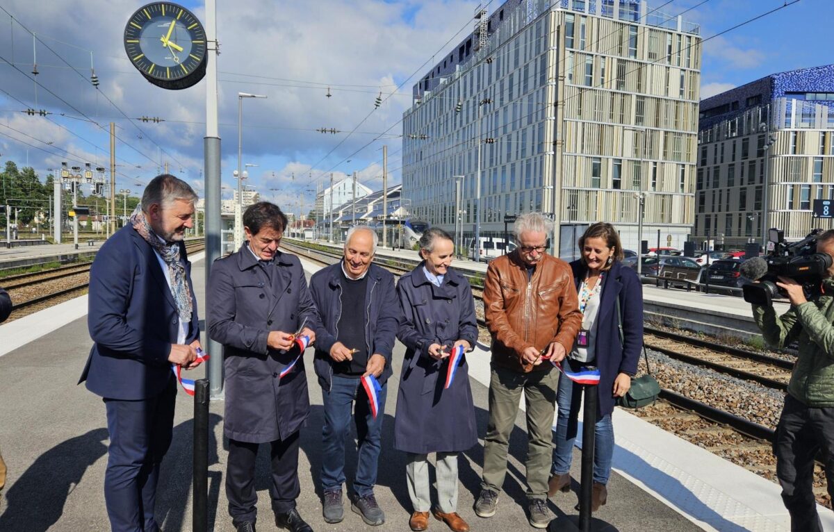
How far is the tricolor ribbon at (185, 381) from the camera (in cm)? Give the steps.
Edge pixels: (200, 348), (184, 391)
True size ≈ 24.0 cm
Apparent size = √((200 - 184)² + (391 - 348)²) = 46 px
Focal length ≈ 560 px
Distance from the camera = focal length × true size / apparent size = 560 × 24.0 / 46 = 292.2 cm
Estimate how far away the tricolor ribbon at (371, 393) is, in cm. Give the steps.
Edge pixels: (362, 375), (376, 418)
True size ≈ 28.7 cm
Apparent size = √((376 - 362)² + (418 - 375)²) = 45 px
Distance from the camera = focal length × true size / apparent size = 560 × 28.7 / 45 = 357.2 cm
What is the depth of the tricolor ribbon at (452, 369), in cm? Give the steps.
Edge pixels: (460, 345), (446, 388)
True size ≈ 29.2 cm
Apparent size = √((460 - 446)² + (388 - 345)²) = 45 px
Distance from the camera = focal length × true size / apparent size = 560 × 29.2 / 45 = 363.4 cm
